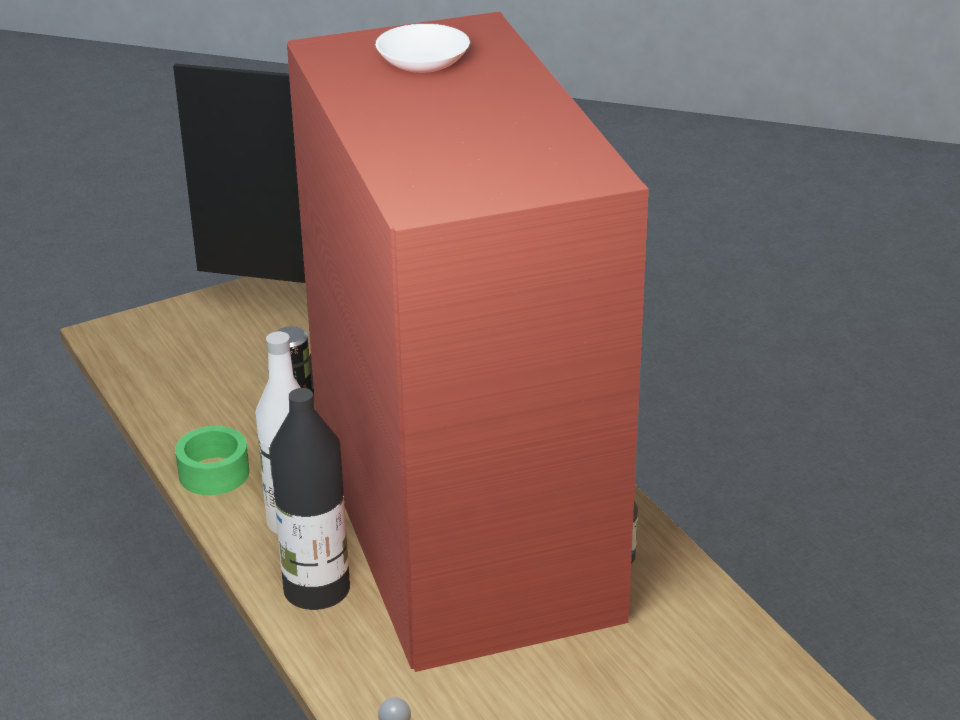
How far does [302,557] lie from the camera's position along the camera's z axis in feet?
7.405

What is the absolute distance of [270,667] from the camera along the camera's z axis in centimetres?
345.5

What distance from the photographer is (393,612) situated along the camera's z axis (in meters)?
2.259

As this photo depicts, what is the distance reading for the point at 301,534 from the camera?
223.6 centimetres

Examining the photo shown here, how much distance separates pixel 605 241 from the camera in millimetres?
1945

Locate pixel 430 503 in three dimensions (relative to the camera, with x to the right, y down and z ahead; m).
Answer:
(-0.058, 0.168, 2.069)

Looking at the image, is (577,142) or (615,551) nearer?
(577,142)

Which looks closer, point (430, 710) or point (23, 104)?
point (430, 710)

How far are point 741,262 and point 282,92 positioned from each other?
239.4cm

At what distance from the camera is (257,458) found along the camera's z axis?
2.578 metres

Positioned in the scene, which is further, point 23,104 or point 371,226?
point 23,104

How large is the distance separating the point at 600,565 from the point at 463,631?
189 mm

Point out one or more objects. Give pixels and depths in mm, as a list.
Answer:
- bowl (422, 47): 2228 mm

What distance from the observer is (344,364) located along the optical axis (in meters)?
2.277

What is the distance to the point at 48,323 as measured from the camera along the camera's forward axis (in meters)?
4.497

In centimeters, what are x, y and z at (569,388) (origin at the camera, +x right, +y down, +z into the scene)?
(10.3, 3.3, 204.1)

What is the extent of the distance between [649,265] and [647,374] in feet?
1.681

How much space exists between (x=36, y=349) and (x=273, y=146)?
2.011 metres
